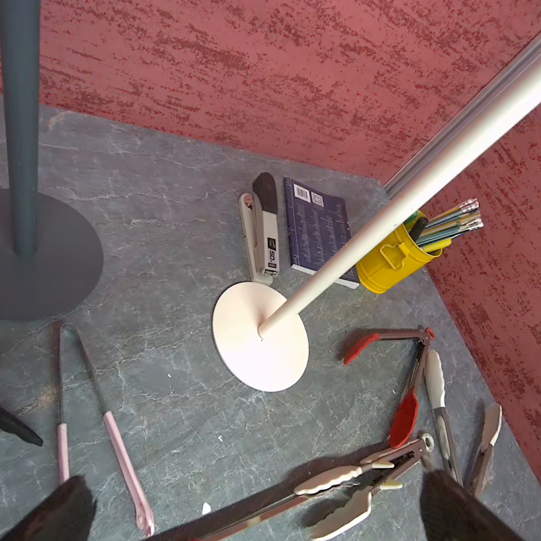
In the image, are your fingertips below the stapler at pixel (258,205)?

yes

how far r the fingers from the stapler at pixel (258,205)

approx. 0.418 m

